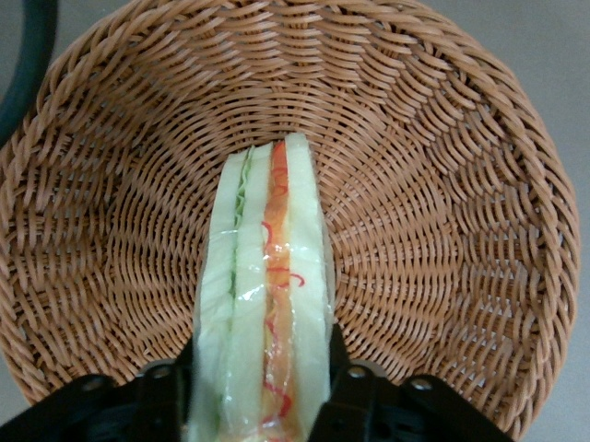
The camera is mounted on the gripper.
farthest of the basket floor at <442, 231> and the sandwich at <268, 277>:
the basket floor
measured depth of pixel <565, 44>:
203 millimeters
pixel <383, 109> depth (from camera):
201 millimeters
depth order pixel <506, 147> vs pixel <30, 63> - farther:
pixel <30, 63>
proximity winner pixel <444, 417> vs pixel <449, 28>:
pixel <444, 417>
